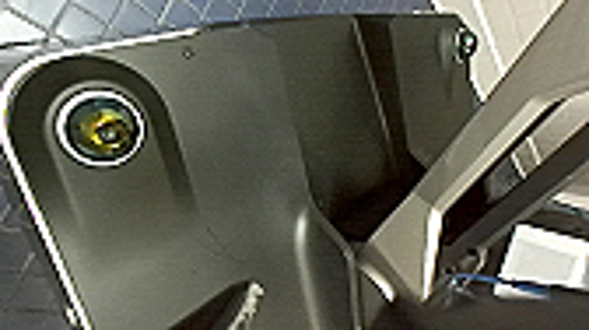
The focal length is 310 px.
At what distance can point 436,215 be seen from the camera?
26.9cm

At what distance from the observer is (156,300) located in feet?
0.836

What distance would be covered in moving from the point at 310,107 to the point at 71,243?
0.280 m

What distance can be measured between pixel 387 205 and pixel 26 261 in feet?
1.667

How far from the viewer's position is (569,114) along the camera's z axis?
1.196 metres

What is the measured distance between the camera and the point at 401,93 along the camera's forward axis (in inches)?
17.14

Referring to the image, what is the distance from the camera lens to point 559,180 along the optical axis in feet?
0.684

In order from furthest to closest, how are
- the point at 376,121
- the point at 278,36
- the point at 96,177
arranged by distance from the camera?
the point at 376,121, the point at 278,36, the point at 96,177

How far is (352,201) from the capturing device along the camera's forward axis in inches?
16.41

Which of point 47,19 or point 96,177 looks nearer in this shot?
point 96,177

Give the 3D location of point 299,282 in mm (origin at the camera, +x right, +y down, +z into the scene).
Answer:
(10, 118, 340)

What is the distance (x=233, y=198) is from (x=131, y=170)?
0.091 m

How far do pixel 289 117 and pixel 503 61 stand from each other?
3.549 ft

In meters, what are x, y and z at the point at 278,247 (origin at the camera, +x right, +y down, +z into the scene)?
(-0.012, 0.076, 0.323)

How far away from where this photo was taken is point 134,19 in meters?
0.475

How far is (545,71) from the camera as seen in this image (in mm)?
187

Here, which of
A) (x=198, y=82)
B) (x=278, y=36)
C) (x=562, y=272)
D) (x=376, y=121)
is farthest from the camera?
(x=562, y=272)

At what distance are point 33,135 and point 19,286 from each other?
0.366 metres

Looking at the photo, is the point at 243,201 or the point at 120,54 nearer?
the point at 120,54

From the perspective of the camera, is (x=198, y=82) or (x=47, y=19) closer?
(x=198, y=82)

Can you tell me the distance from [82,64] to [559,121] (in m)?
1.597

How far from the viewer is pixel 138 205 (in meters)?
0.242

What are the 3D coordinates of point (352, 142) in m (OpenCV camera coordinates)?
(0.084, -0.042, 0.425)
